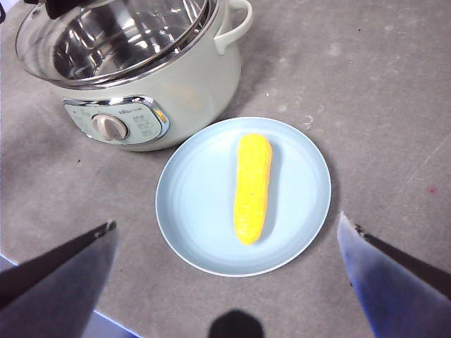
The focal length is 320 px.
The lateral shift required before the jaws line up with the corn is 25 mm to the right.
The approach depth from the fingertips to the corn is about 198 mm.
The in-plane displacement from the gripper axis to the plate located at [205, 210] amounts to 30 mm to the left and 110 mm down.
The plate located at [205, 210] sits 373 mm from the camera.
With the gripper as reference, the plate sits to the left.
